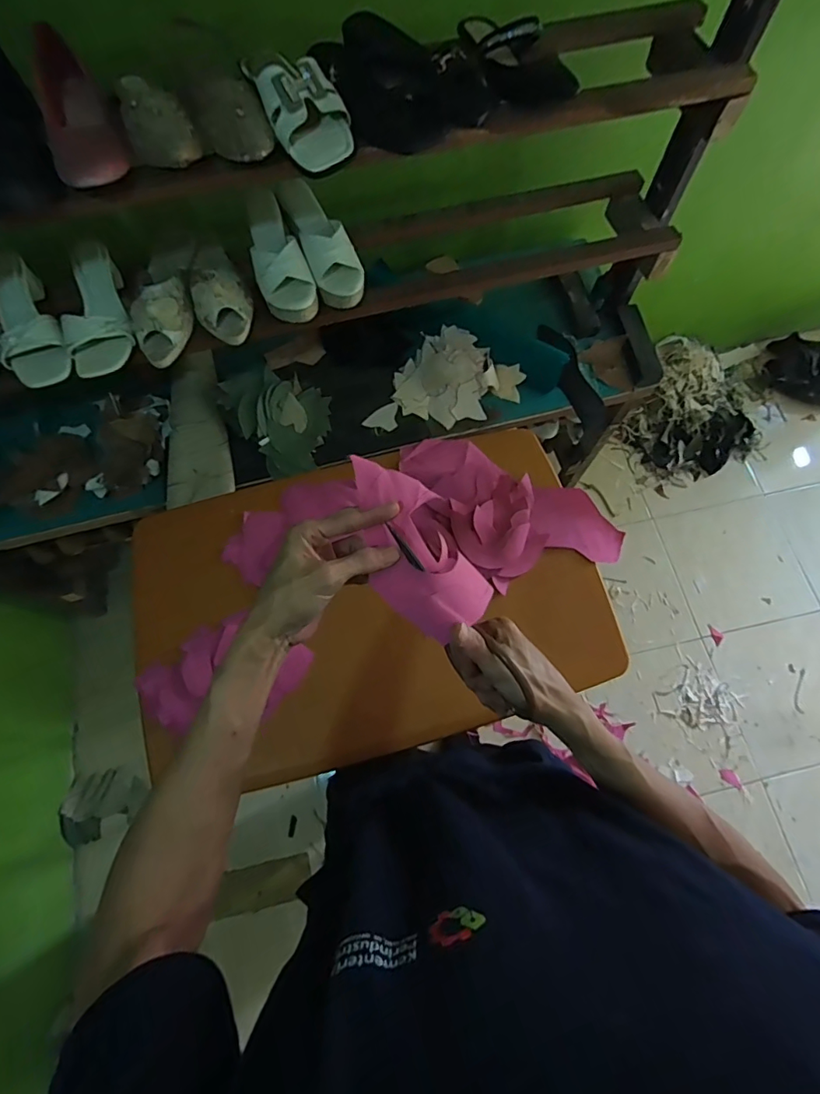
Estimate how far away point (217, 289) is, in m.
0.755
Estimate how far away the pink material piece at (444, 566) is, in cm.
43.9
